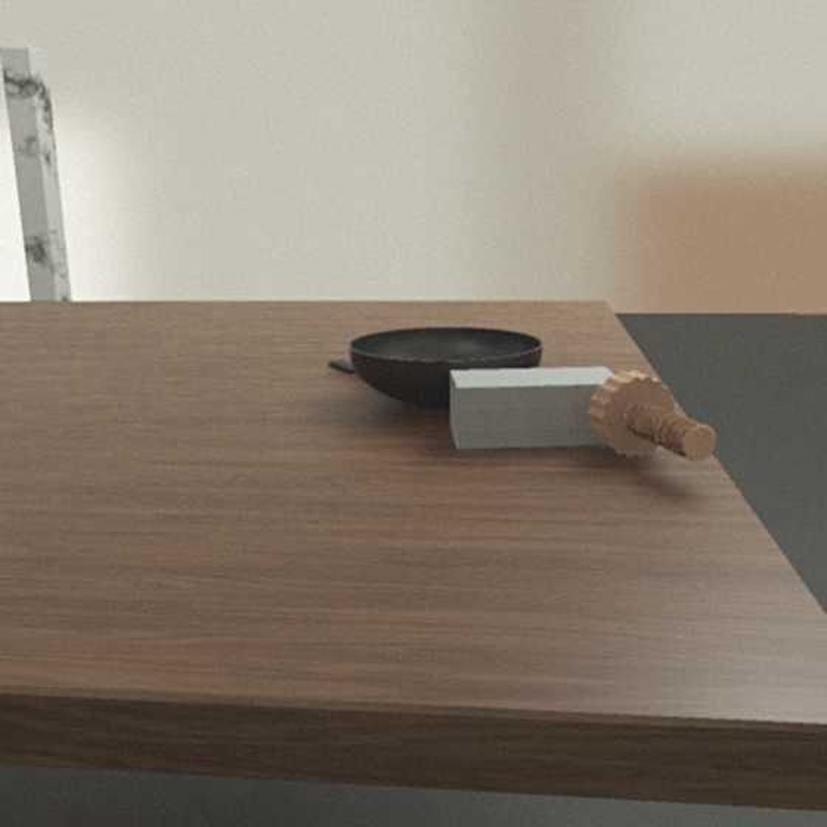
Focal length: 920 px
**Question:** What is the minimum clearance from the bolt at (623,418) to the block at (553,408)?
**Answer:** Around 8 millimeters.

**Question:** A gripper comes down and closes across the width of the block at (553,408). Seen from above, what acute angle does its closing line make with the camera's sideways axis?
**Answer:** Around 87°.

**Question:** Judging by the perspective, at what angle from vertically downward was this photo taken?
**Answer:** Around 75°.

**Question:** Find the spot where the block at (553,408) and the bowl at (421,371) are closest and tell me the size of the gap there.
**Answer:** Around 5 millimeters.

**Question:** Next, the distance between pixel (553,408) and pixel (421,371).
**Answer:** Around 95 millimeters.

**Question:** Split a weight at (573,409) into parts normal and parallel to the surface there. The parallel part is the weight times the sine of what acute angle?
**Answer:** Around 90°.

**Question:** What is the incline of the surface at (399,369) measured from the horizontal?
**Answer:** Around 83°.

